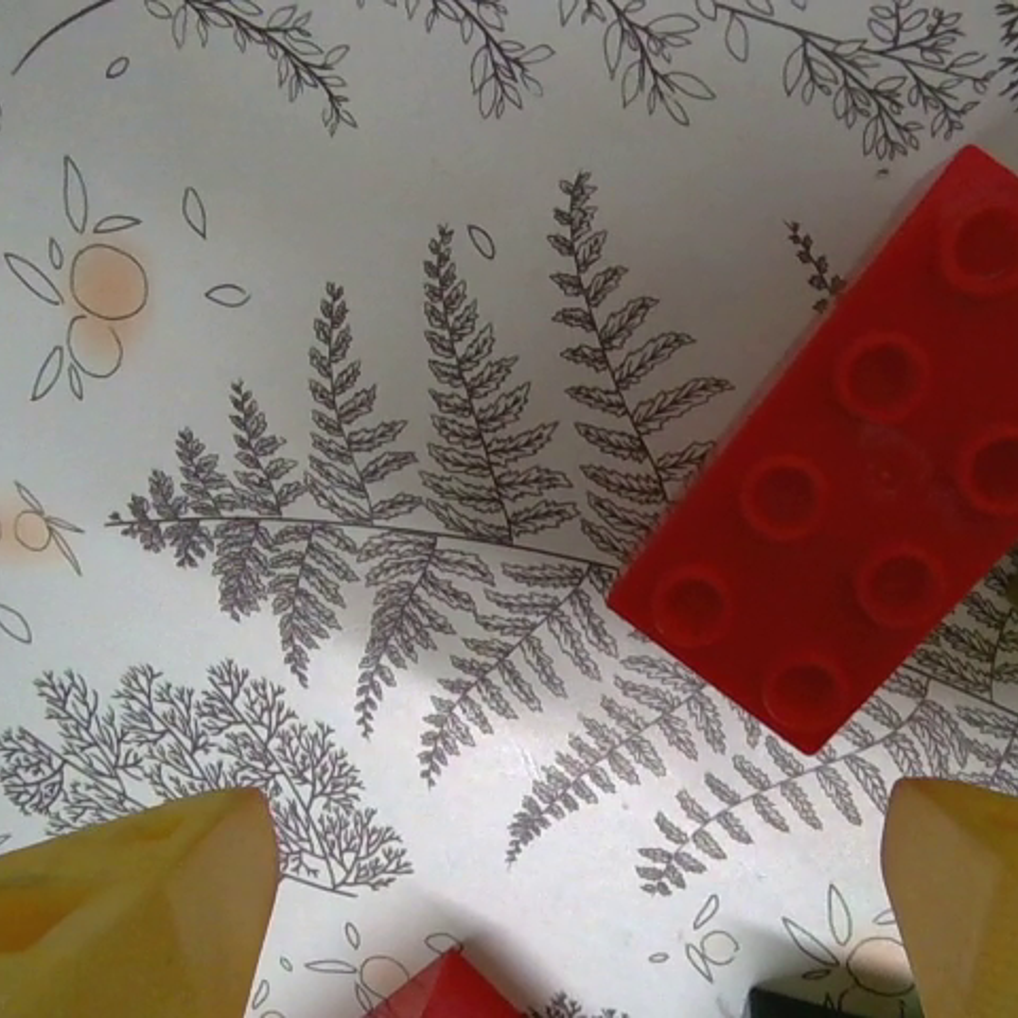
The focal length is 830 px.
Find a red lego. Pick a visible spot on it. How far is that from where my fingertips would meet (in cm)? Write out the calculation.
Where the fingertips would meet: at (580, 823), depth: about 9.3 cm
Red lego: at (995, 348), depth: about 8.6 cm
Forward = object depth - fingertip depth = 8.6 - 9.3 = -0.7 cm
Right of the fingertips: about 4.3 cm
Down from the fingertips: about -5.2 cm
Total distance = sqrt(forward^2 + right^2 + down^2) = sqrt((-0.7)^2 + 4.3^2 + (-5.2)^2) = 6.8 cm
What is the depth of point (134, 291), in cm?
12.3
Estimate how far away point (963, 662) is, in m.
0.11
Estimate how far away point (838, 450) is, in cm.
9.1
